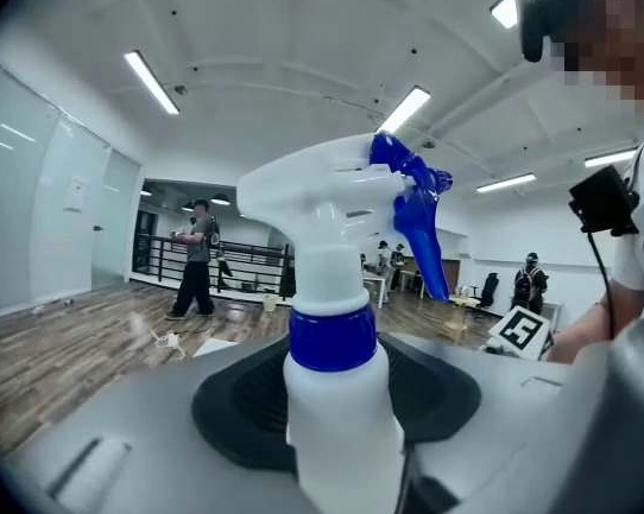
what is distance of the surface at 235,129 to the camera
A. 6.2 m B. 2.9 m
B
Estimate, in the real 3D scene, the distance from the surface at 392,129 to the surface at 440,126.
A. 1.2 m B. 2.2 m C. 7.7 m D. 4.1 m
A
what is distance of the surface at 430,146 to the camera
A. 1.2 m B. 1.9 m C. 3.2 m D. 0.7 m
B
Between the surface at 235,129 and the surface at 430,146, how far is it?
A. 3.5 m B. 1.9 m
A
